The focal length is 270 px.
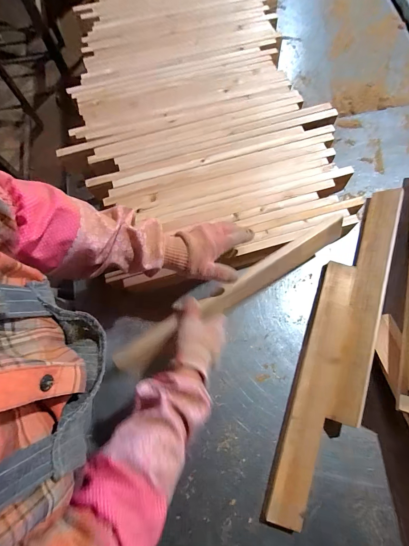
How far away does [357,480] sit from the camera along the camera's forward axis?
0.433 metres

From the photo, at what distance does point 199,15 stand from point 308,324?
2.870ft

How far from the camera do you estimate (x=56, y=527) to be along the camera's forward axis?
0.690 ft

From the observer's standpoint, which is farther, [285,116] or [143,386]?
[285,116]

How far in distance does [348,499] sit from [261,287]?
16.46 inches

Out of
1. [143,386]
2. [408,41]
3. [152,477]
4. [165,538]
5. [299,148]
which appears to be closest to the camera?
[152,477]

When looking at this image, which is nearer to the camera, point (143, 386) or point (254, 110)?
point (143, 386)

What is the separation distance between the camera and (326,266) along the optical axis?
0.573 metres

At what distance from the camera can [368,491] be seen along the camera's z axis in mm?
425

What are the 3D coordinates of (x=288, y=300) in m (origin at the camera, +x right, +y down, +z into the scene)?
(0.180, 0.062, 0.563)

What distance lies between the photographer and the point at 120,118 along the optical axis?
698 millimetres

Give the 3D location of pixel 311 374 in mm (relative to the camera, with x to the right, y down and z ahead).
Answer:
(208, 198, 495)

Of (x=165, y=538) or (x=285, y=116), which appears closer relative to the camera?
(x=165, y=538)

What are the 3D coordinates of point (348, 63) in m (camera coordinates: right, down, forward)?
(0.426, -0.601, 0.831)

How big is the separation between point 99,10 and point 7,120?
49.15 inches

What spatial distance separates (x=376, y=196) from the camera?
61.5cm

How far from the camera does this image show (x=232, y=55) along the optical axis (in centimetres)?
76.1

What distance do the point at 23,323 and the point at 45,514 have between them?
0.485 feet

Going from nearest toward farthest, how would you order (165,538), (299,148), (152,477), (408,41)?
1. (152,477)
2. (165,538)
3. (299,148)
4. (408,41)

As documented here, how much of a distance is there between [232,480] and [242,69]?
919mm

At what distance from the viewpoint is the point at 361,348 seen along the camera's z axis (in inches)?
19.02

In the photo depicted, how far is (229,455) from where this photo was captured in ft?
1.519

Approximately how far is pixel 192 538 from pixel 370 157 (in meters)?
0.888
